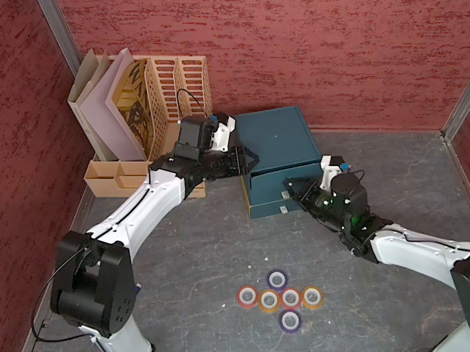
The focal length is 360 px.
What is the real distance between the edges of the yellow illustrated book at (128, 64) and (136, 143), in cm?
22.4
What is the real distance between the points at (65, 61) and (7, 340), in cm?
72.3
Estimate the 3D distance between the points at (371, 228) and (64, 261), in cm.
51.1
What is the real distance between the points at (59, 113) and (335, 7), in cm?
79.4
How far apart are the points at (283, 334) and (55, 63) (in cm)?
91.8
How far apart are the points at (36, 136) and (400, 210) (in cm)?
99.8
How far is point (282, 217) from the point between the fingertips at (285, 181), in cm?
17.8
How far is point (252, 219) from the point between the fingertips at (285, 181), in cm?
19.3
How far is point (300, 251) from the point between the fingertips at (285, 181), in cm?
21.4
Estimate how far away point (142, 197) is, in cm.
55.7
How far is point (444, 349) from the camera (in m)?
0.618
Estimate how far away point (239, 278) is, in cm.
90.6
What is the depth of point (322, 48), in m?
1.023
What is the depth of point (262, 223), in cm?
100.3
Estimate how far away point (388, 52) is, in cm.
103.9
